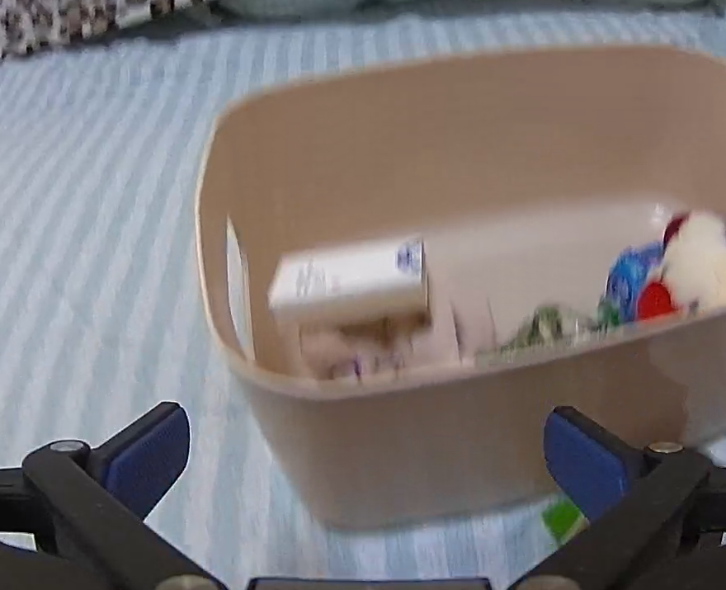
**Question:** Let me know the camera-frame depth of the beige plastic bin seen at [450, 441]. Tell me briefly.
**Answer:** Close to 18.5 cm.

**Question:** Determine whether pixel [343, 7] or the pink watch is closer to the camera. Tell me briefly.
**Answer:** I don't see any pink watch in this image.

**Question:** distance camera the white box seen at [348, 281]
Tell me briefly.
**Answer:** Estimated at 23.0 cm.

